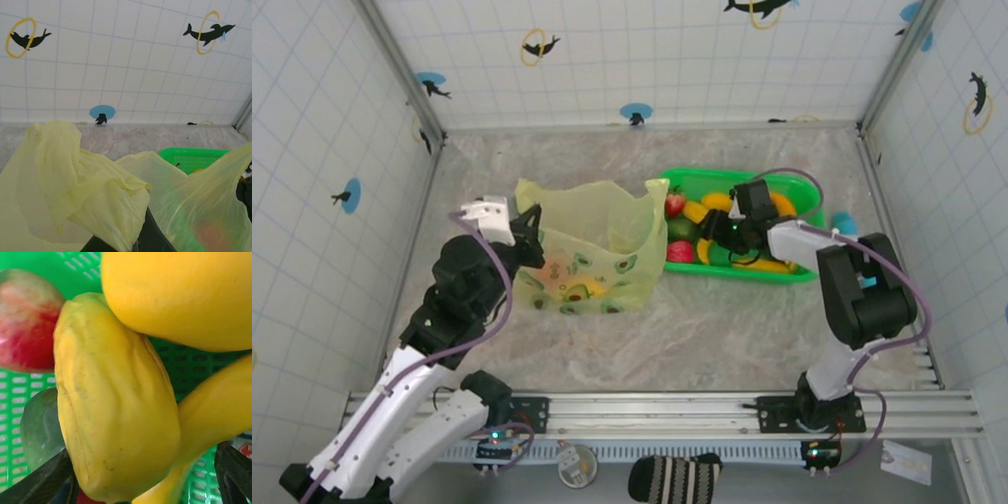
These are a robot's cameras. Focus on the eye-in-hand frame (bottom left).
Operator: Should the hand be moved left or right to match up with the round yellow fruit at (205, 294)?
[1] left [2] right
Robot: [2]
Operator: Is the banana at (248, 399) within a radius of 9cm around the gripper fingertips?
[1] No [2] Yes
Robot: [2]
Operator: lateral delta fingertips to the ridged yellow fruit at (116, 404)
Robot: Left by 1.1cm.
